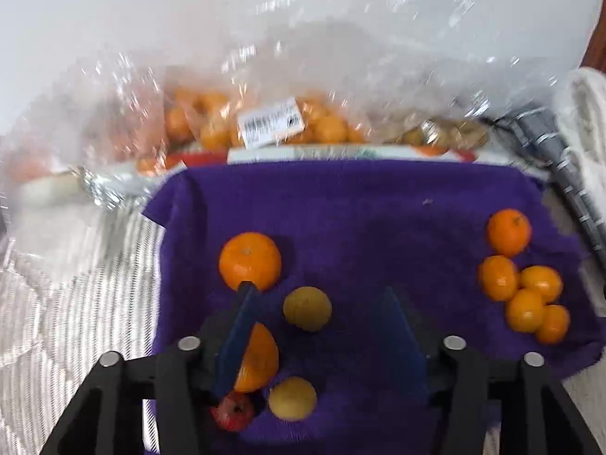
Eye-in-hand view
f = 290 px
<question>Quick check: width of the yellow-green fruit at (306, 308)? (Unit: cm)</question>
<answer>About 2.9 centimetres.</answer>
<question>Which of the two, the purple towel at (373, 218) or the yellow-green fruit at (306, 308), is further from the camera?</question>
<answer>The purple towel.</answer>
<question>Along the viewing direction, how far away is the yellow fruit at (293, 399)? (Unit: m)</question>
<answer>About 0.126 metres.</answer>
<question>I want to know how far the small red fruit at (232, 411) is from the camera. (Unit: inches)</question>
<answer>About 4.6 inches.</answer>
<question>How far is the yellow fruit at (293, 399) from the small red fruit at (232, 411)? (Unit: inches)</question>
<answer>About 1.3 inches.</answer>
